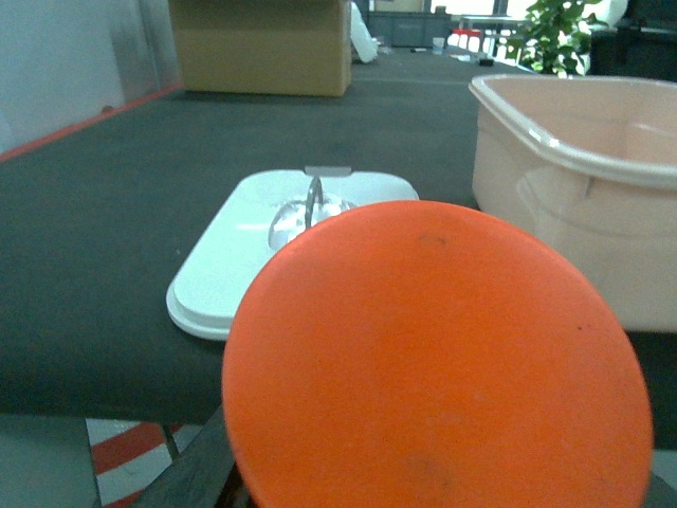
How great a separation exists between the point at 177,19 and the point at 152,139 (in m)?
0.498

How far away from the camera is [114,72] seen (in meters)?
1.036

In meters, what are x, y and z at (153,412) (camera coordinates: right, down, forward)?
(-0.145, 0.113, 0.323)

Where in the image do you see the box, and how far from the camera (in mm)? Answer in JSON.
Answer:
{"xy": [592, 212], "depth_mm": 266}

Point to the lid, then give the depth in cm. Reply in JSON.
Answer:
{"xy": [243, 255], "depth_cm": 41.7}

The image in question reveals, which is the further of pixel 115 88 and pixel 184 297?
pixel 115 88

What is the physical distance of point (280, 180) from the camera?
1.912ft

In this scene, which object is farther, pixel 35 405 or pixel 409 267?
pixel 35 405

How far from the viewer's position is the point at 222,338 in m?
0.334

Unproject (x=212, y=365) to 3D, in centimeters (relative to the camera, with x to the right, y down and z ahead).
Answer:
(-10.1, 7.7, 32.3)

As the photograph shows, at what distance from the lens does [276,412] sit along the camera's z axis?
0.205ft

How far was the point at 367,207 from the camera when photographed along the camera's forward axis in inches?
2.83

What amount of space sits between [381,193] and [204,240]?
0.747ft

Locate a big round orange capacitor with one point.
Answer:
(435, 360)

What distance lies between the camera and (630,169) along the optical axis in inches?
9.25

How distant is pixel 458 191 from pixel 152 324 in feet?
1.397

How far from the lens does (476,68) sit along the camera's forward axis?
1836 millimetres

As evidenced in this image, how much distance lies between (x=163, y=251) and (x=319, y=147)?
1.334ft

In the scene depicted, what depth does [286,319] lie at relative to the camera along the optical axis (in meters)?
0.067
